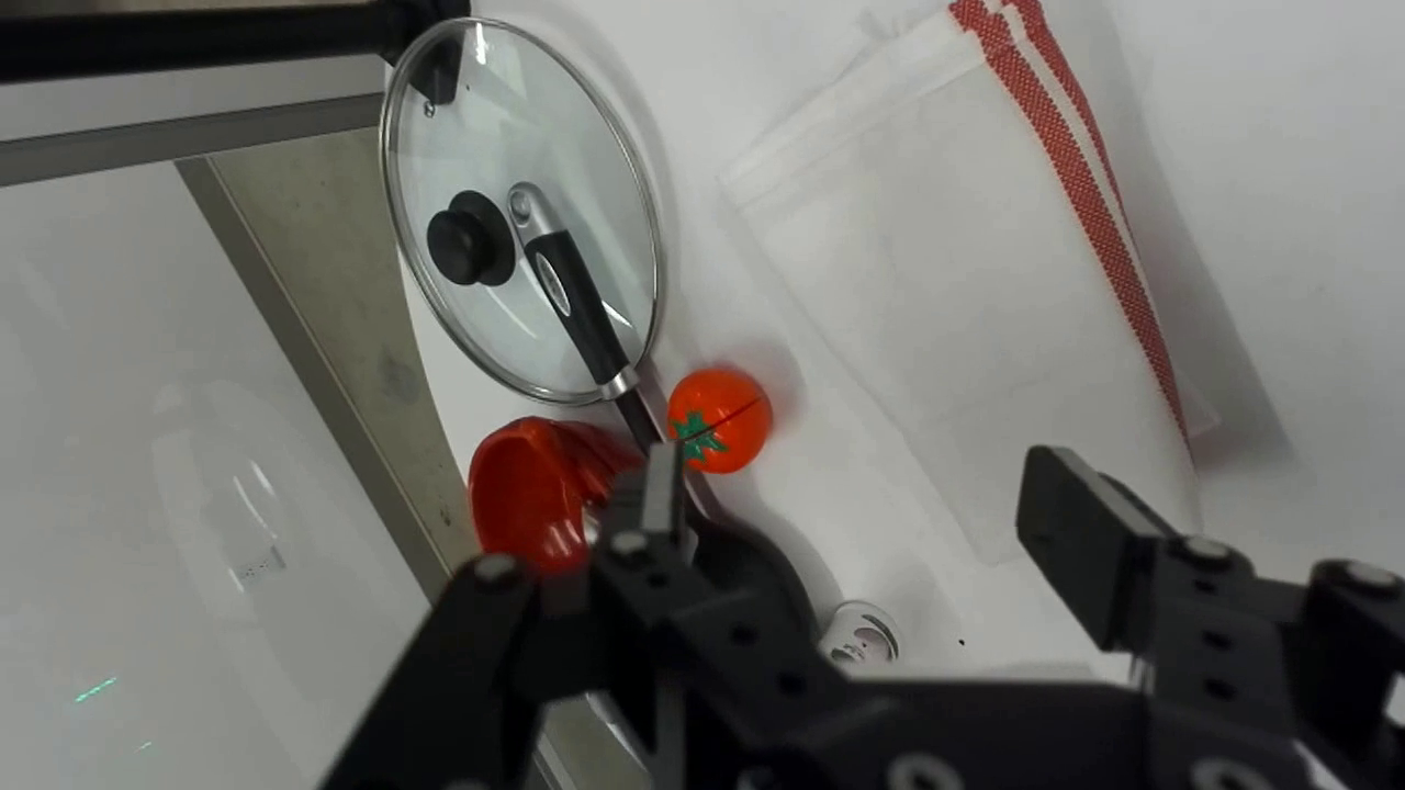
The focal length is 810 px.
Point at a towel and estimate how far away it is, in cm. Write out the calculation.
Pixel: (924, 193)
Endpoints: (837, 355), (1134, 244)
Size in the image = √((1134 − 837)² + (355 − 244)²) = 317 px
Physical size ≈ 13.5 cm
Depth = focal length × physical size / size in the image = 810 × 13.5 / 317 = 34.5 cm
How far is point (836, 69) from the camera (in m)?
0.356
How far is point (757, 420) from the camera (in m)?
0.437
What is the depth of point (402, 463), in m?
2.433
